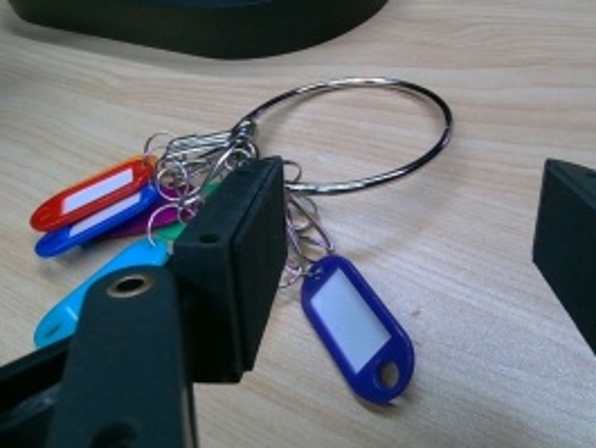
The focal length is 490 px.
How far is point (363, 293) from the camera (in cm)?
14.1
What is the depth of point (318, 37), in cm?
25.6
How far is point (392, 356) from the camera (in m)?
0.129
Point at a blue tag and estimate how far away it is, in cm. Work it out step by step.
Position in the image: (365, 338)
Opposite edges: (329, 350), (385, 308)
Size in the image = √((385 − 329)² + (350 − 308)²) = 70 px
True size ≈ 2.0 cm
Depth = focal length × true size / size in the image = 490 × 2.0 / 70 = 14.0 cm
